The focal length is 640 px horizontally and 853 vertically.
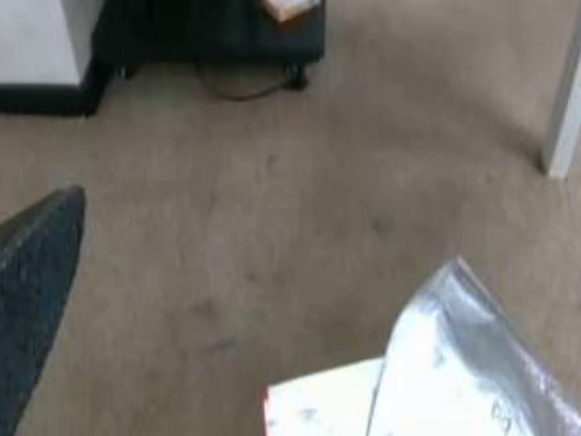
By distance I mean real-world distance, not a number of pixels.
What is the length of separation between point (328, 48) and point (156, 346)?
1.885 feet

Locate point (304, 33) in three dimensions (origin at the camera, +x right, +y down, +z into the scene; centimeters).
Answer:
(2.6, -24.4, 110.2)

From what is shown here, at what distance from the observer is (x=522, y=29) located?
1.236 m

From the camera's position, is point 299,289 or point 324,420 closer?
point 324,420

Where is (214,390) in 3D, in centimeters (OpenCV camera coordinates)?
(-9.4, 16.2, 80.2)

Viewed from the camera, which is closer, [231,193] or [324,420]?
[324,420]

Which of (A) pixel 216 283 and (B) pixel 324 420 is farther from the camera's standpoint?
(A) pixel 216 283

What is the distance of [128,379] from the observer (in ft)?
2.656

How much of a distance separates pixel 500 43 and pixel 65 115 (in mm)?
814

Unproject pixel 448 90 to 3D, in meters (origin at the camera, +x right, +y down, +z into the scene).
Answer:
(0.285, -0.172, 1.129)

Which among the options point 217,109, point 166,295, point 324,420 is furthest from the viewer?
point 217,109

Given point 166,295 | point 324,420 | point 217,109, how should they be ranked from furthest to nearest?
point 217,109 > point 166,295 > point 324,420

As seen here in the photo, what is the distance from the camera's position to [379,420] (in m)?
0.516

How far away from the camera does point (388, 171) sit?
101.6cm

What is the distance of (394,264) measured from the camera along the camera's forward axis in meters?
0.914

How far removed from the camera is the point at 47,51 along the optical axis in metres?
1.034

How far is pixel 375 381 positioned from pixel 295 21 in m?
0.732

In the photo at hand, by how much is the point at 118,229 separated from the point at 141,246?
0.153ft

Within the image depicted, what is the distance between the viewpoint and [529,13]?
1.264m

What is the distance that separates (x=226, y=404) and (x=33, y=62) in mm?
571

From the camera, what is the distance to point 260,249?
0.927 metres

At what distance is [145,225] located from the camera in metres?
0.958

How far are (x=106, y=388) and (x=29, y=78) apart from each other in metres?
0.481
